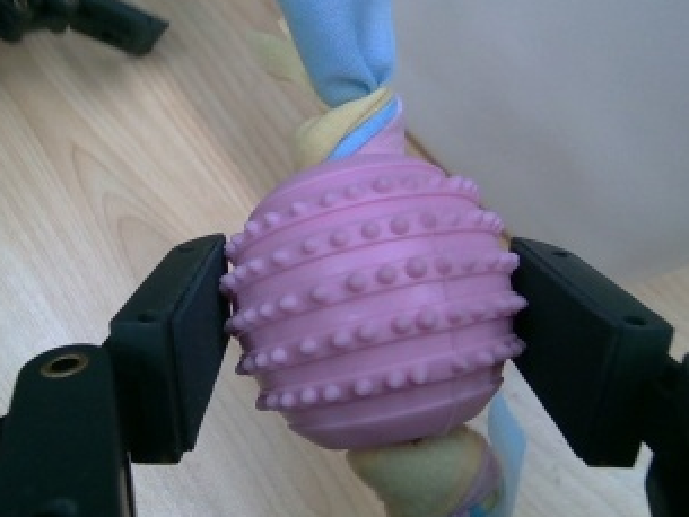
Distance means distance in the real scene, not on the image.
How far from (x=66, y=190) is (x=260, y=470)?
0.505ft

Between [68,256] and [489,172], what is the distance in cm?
18.4

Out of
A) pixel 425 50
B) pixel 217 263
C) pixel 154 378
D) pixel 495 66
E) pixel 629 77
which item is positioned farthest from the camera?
pixel 425 50

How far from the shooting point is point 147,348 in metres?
0.07

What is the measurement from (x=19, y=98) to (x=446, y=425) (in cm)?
26.1

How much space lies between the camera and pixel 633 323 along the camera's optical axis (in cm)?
7.2

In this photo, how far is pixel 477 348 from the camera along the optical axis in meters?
0.08

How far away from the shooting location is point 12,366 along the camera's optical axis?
0.649ft

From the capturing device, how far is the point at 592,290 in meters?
0.08

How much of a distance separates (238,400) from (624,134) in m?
0.17

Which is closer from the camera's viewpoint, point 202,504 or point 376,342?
point 376,342

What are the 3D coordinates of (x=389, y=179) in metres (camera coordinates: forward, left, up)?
(0.082, -0.007, 0.013)

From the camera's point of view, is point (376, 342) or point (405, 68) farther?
point (405, 68)

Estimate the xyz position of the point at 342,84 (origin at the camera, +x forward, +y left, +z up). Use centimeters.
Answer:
(9.6, 0.1, 3.4)

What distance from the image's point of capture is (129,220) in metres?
0.22

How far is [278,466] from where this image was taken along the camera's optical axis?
0.20m

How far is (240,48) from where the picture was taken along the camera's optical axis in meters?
0.26

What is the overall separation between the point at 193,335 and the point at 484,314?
0.152ft

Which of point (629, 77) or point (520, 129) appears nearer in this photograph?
point (629, 77)

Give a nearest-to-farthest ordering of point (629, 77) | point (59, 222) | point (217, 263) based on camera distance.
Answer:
1. point (217, 263)
2. point (629, 77)
3. point (59, 222)

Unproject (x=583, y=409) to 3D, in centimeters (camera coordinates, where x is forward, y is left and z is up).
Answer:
(7.6, -3.7, -2.3)

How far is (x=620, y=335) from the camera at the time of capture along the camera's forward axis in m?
0.07

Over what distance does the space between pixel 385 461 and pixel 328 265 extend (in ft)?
0.11
